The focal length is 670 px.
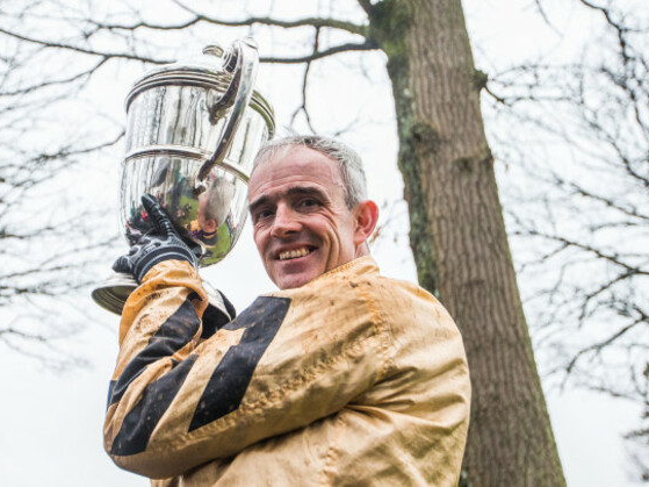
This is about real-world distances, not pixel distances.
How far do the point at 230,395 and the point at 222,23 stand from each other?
3.80 metres

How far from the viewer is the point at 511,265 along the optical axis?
2833mm

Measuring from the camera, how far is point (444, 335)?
1.34 meters

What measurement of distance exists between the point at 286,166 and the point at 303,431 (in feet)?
2.06

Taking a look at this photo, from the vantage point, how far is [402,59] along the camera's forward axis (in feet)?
10.9

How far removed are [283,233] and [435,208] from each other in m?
1.51

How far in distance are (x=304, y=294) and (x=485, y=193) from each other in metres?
1.85

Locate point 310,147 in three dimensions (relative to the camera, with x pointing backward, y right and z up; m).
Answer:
(-1.60, -0.03, 0.23)

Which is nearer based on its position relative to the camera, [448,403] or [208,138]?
[448,403]

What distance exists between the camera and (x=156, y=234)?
1.67m

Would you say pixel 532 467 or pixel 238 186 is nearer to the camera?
pixel 238 186

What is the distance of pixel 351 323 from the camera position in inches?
47.9

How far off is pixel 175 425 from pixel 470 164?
2124 millimetres

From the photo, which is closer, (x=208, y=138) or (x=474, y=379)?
(x=208, y=138)

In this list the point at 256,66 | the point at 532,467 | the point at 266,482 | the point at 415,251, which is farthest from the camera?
the point at 415,251

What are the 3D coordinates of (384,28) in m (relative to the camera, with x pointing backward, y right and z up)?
(-3.47, 0.31, 1.12)

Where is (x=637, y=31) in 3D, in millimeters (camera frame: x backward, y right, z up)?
(-4587, 2129, 1436)

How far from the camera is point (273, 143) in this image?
1650 mm

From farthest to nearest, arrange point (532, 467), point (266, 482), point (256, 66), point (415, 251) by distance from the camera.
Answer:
point (415, 251)
point (532, 467)
point (256, 66)
point (266, 482)

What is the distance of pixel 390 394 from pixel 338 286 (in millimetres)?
222

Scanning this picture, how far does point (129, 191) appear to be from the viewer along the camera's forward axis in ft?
6.15

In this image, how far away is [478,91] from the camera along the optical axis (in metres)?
3.25

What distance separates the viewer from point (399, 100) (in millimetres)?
3232
